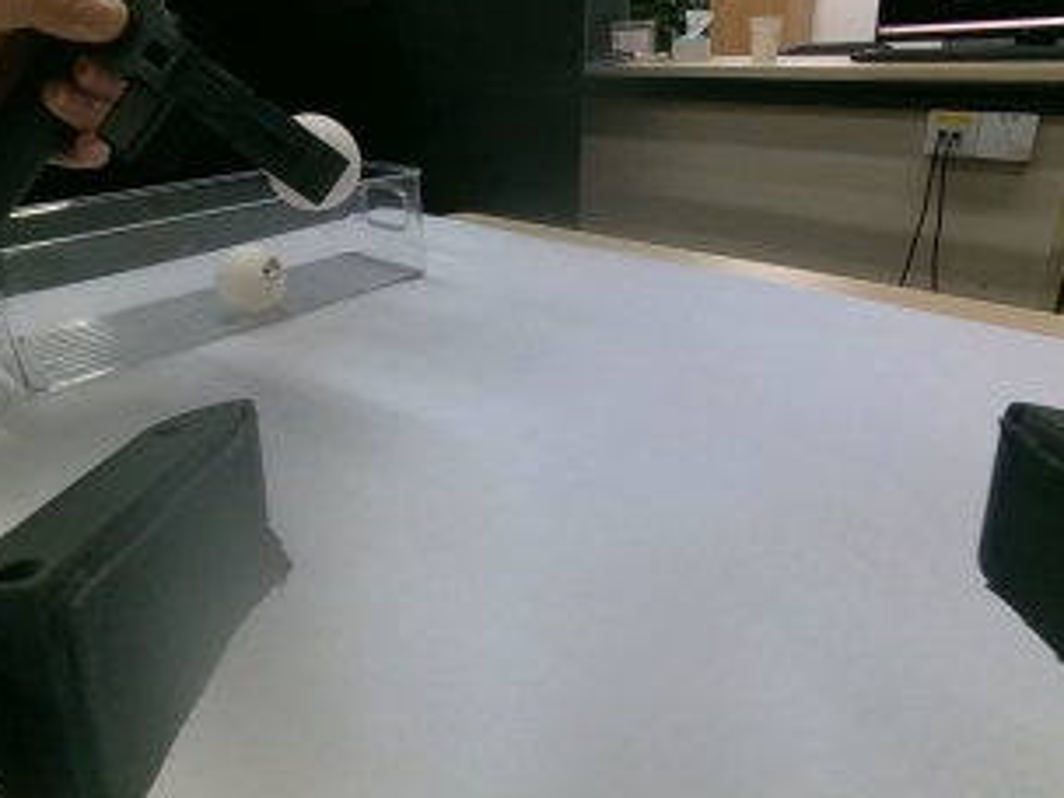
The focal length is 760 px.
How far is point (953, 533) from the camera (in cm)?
24.6
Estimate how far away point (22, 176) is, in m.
0.301
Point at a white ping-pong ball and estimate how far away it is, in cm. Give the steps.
Pixel: (250, 271)
Opposite edges: (218, 278), (285, 278)
Span in the image = 285 - 218 = 67 px
Real span ~ 3.7 cm
Depth = focal length * real span / span in the image = 760 * 3.7 / 67 = 42.0 cm
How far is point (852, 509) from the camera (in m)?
0.262
